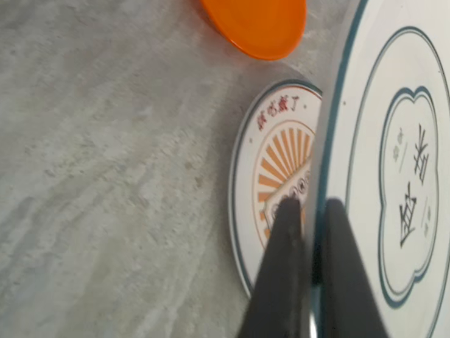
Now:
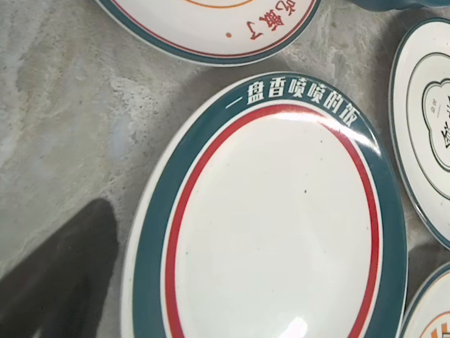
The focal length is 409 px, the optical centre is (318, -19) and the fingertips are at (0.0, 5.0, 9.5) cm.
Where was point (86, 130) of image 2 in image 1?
out of view
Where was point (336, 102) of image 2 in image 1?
out of view
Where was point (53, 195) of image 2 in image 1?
out of view
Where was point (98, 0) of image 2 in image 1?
[241, 271]
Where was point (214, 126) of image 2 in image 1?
out of view
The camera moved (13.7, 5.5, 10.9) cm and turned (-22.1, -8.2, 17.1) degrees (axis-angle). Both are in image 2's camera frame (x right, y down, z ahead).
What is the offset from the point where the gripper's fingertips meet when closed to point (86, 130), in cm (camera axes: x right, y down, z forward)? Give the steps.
Match in image 1: out of view, so can't triangulate
Depth by eye ≈ 19.9 cm
Right of the camera ≈ -11.3 cm
Down from the camera ≈ 6.8 cm
From the fingertips = (right, down, depth) - fingertips = (-11.3, 6.8, 19.9) - (0.0, 5.0, 9.5) = (-11.3, 1.8, 10.4) cm
If I closed now, would that point be between the fingertips? no
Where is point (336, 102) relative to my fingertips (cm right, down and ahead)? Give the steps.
Match in image 1: out of view, so can't triangulate
Depth by eye ≈ 28.2 cm
Right of the camera ≈ 1.2 cm
Down from the camera ≈ 7.8 cm
From the fingertips = (right, down, depth) - fingertips = (1.2, 7.8, 28.2) - (0.0, 5.0, 9.5) = (1.2, 2.8, 18.7) cm
If I closed now, would that point be between the fingertips? no
